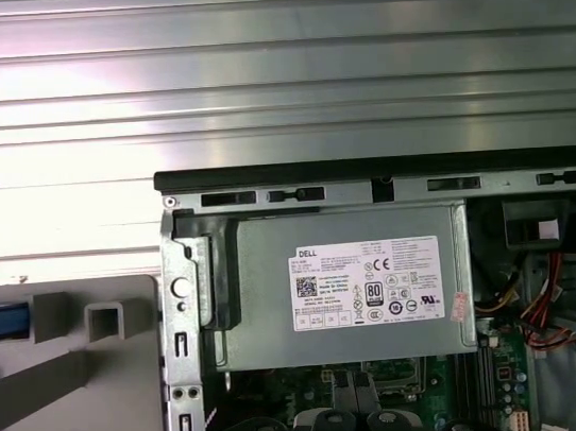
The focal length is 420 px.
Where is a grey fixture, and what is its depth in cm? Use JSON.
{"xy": [114, 395], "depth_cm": 35.8}
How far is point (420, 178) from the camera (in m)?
0.21
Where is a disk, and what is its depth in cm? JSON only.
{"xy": [6, 321], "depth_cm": 30.2}
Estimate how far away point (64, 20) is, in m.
0.38
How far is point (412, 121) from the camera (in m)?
0.38
